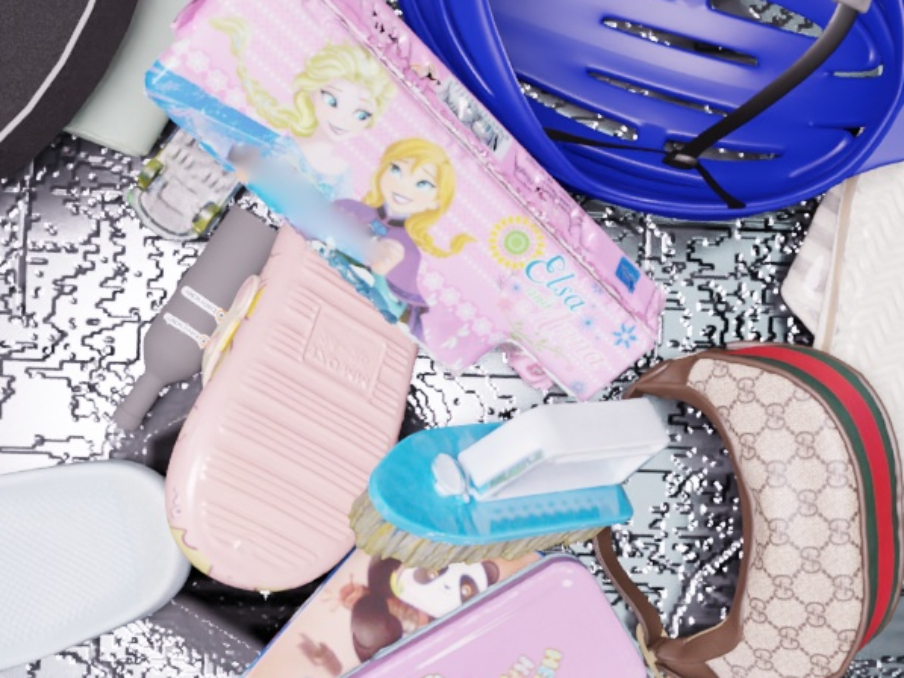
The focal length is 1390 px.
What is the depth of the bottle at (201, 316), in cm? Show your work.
Edge pixels: (257, 213), (123, 432)
Actual size across the line of sight: about 11.7 cm
Size in pixels = sqrt((257 - 123)^2 + (432 - 213)^2) = 257 px
Depth = focal length * actual size / size in pixels = 1390 * 11.7 / 257 = 63.3 cm
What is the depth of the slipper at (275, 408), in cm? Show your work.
Edge pixels: (349, 285), (221, 582)
Actual size across the line of sight: about 14.4 cm
Size in pixels = sqrt((349 - 221)^2 + (582 - 285)^2) = 323 px
Depth = focal length * actual size / size in pixels = 1390 * 14.4 / 323 = 62.0 cm
